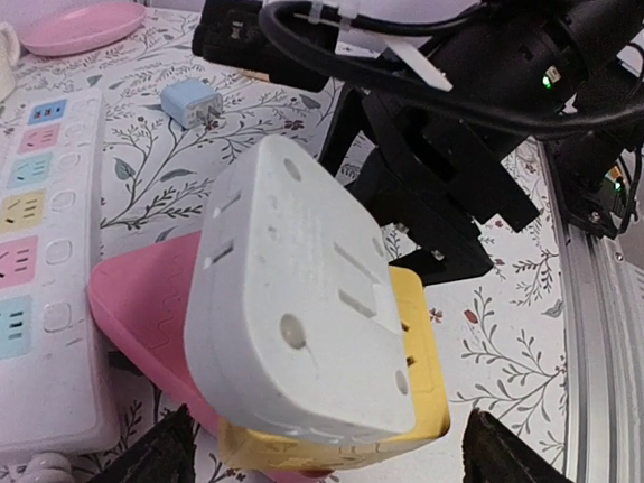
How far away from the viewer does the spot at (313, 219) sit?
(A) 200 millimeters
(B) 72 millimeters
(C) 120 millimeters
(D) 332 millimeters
B
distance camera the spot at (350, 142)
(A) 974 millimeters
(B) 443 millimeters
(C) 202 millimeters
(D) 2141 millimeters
C
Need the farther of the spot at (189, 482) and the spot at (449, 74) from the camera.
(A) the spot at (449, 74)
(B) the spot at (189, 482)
A
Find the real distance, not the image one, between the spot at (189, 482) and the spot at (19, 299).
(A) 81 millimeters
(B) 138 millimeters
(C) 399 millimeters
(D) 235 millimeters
B
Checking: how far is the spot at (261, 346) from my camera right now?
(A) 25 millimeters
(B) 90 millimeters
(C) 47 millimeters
C
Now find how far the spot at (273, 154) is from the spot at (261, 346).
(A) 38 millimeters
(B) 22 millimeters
A
